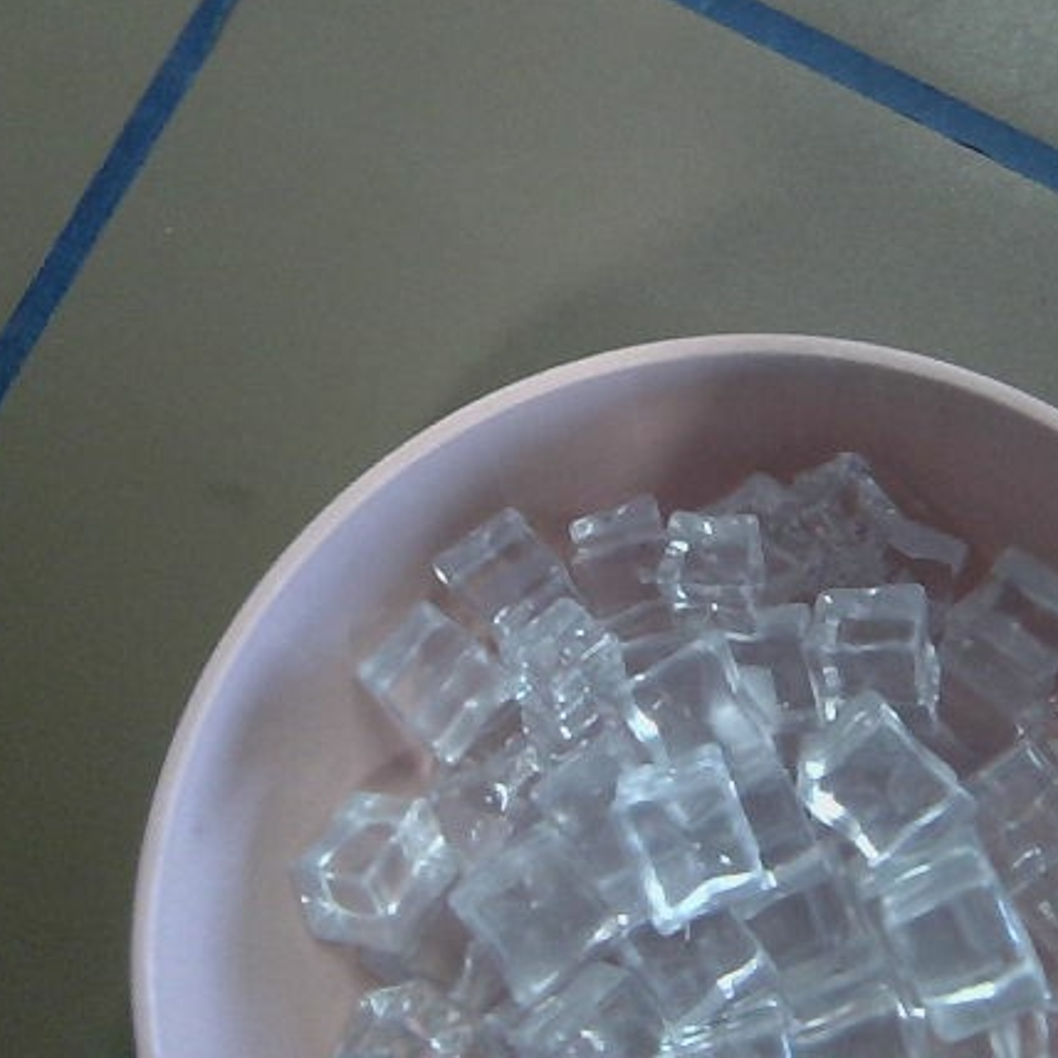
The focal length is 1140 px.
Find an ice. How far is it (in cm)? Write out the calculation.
Pixel: (431, 673)
Endpoints: (392, 633), (485, 726)
Span in the image = √((485 - 392)² + (726 - 633)²) = 132 px
True span ≈ 2.7 cm
Distance = focal length · true span / span in the image = 1140 · 2.7 / 132 = 23.3 cm
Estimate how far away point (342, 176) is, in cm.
29.8
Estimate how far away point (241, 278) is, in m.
0.30
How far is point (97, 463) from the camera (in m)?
0.29
